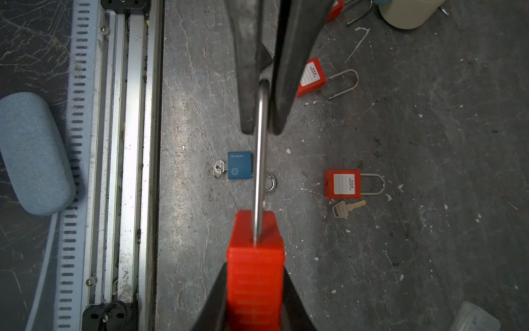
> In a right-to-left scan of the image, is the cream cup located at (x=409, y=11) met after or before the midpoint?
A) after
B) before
B) before
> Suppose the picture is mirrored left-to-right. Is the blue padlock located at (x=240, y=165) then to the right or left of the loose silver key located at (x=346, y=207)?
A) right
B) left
A) right
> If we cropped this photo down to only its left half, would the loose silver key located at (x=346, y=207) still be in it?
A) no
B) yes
A) no
